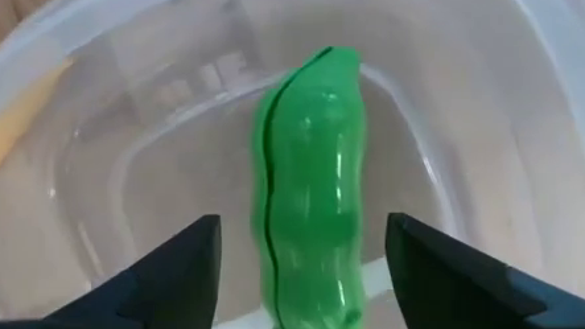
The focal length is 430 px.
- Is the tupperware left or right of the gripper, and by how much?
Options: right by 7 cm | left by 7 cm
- right by 7 cm
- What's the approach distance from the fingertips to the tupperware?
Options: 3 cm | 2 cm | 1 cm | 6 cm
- 3 cm
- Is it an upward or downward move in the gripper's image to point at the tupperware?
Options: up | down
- up
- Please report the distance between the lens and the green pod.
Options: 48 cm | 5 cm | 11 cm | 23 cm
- 11 cm
